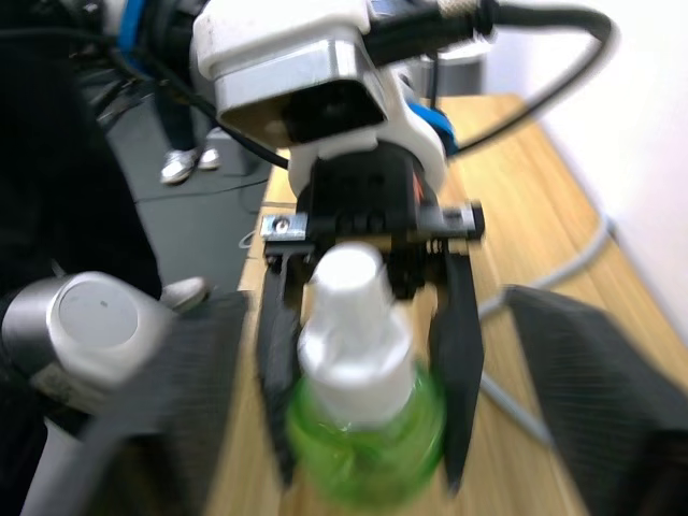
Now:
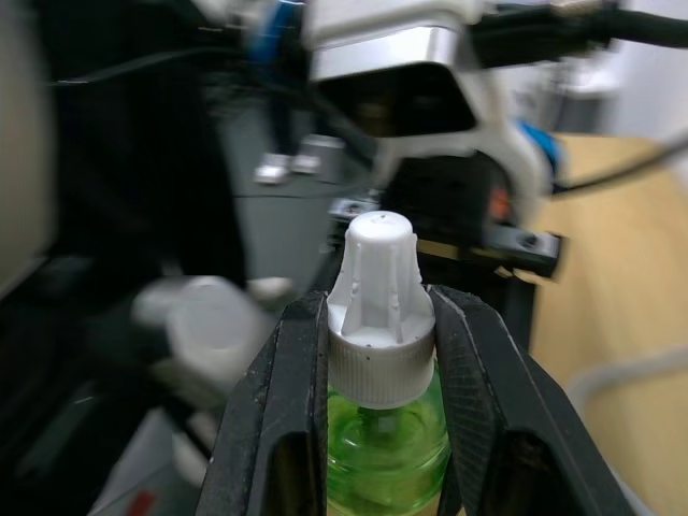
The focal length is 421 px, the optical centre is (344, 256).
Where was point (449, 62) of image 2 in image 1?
moved
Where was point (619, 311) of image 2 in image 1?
[503, 246]
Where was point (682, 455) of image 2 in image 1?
hidden
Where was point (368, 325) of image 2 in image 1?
moved
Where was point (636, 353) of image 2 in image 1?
[520, 279]
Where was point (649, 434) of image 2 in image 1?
hidden
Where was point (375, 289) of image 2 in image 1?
moved
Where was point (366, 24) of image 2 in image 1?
moved
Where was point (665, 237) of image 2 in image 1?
[536, 177]
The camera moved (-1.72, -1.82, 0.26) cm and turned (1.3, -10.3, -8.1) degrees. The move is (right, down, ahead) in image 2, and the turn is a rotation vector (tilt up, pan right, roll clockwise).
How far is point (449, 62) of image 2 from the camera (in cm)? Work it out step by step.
In image 1: it moved, so can't triangulate
Estimated depth ≈ 9.9 cm
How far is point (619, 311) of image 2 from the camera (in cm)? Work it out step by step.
In image 1: (503, 246)
Lens distortion: small
Corrected for the turn = (503, 246) rotated by (-1.3, 10.3, 8.1) degrees = (596, 285)
Shift in y = 285 - 311 = -26 px
Pixels from centre = 285 - 256 = 29 px
Depth = (focal length · move down - pixels from centre · move ahead) / shift = (421 · (-1.82) - 29 · 0.26) / (-26) = (-766.22 - 7.54) / (-26) = -773.76 / (-26) = 29.8 cm
